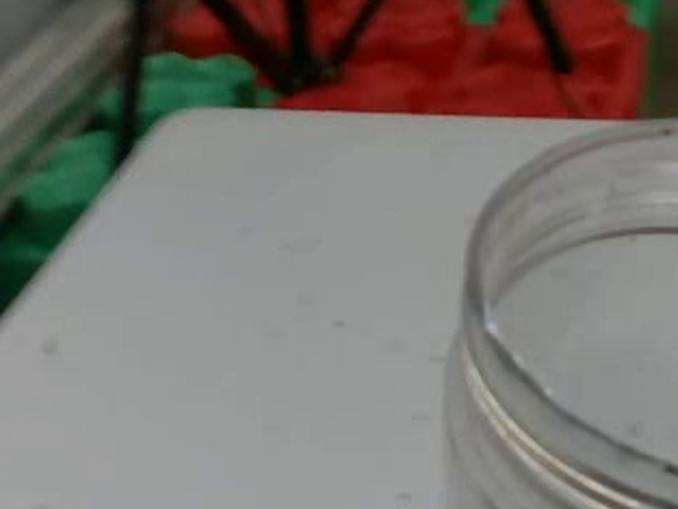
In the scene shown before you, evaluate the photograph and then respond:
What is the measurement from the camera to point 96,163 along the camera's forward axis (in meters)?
1.039

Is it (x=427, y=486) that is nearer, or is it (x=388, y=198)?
(x=427, y=486)

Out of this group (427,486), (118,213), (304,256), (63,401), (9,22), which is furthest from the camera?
(9,22)

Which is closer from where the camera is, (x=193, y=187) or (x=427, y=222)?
(x=427, y=222)

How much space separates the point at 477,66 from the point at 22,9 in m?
0.398

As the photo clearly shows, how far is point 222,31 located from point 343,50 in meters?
0.187

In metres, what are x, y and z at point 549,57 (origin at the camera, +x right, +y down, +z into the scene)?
(0.168, -0.158, 1.058)

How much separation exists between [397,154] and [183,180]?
0.145 metres

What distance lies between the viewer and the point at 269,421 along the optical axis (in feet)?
2.159

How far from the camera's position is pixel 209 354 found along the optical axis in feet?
2.338

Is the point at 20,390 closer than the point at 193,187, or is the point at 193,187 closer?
the point at 20,390

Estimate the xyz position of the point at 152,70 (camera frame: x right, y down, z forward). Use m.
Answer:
(-0.162, -0.160, 1.174)

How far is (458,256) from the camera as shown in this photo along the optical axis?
2.534 feet

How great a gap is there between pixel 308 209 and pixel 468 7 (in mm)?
518

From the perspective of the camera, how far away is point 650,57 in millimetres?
2185

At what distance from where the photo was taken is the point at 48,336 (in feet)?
2.435

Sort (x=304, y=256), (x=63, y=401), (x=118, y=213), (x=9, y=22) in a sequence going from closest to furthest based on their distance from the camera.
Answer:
(x=63, y=401) < (x=304, y=256) < (x=118, y=213) < (x=9, y=22)

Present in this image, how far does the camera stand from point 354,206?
836 mm

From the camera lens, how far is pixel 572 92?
1.049 meters

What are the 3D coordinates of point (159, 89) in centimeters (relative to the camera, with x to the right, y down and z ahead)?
(-15.2, -13.9, 113.2)

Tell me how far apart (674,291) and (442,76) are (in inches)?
39.99

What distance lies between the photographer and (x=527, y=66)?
111.1 cm

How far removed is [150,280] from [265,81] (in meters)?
0.413
